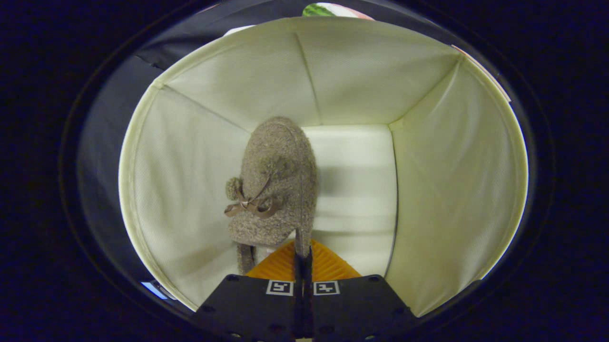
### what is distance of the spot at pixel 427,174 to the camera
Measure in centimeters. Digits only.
10.5

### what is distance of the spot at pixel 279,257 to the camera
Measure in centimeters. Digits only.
10.0

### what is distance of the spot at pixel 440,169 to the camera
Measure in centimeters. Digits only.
8.7

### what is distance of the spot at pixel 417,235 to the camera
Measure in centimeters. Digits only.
11.2

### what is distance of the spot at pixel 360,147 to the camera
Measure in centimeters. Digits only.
17.6

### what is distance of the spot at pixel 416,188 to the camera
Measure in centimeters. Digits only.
12.3

